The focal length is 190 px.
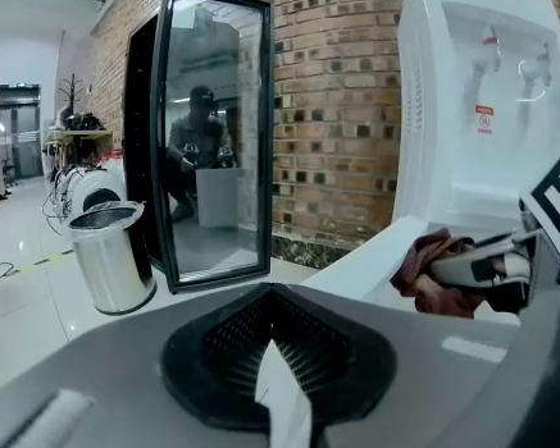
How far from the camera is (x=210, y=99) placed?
0.47 metres

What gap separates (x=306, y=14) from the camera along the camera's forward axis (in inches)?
18.76

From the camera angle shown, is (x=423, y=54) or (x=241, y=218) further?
(x=241, y=218)

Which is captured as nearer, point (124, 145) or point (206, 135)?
point (206, 135)

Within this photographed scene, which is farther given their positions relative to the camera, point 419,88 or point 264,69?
point 264,69

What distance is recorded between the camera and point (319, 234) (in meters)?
0.80

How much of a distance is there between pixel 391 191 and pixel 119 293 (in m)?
0.96

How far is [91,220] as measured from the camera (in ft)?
1.61

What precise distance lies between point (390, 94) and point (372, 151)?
0.677ft

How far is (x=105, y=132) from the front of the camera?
1325 mm

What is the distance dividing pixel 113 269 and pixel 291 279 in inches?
24.38

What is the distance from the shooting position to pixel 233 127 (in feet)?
1.77

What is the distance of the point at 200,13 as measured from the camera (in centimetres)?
34.7

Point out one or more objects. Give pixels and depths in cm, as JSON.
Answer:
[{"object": "cloth", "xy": [429, 265], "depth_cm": 18.9}]

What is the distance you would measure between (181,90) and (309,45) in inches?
19.94

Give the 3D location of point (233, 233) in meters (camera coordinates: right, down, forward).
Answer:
(-0.161, 0.036, 0.670)

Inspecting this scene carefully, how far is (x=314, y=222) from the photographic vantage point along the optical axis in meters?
0.79

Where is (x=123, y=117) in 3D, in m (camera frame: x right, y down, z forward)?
(-0.639, -0.411, 0.564)
